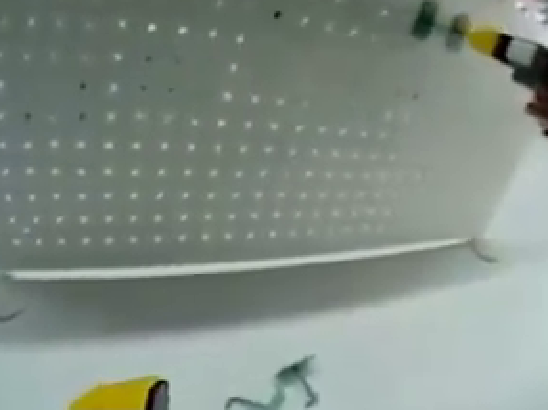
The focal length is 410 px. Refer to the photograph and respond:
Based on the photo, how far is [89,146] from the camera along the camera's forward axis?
32.9cm

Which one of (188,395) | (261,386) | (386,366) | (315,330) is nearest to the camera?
(188,395)

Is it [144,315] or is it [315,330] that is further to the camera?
[315,330]

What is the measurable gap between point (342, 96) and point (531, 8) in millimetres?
3755

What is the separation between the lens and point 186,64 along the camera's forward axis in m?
0.319

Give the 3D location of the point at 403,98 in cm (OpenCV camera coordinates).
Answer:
(13.6, -11.5, 41.1)

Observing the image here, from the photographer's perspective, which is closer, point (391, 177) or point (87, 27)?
point (87, 27)

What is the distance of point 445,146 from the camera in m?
0.475

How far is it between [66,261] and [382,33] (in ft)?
1.278

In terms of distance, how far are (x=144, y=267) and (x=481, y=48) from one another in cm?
40.8

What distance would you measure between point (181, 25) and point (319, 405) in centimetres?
33.8

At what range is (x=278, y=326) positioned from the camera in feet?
1.342

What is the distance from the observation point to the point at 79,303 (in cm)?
37.3

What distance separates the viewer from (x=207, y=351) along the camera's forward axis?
36.5 centimetres

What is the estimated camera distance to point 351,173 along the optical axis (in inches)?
17.65

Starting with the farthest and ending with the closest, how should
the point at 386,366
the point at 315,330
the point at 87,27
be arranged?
the point at 315,330, the point at 386,366, the point at 87,27

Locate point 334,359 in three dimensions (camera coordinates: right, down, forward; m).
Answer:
(0.054, 0.153, 0.382)

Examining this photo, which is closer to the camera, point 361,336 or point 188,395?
point 188,395

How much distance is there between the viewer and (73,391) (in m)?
0.293

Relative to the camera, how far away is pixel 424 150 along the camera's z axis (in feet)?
1.528

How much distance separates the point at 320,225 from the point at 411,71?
20.3 centimetres

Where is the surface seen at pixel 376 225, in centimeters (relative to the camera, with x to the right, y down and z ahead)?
(13.2, 2.6, 51.4)

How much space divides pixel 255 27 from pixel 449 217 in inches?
15.99
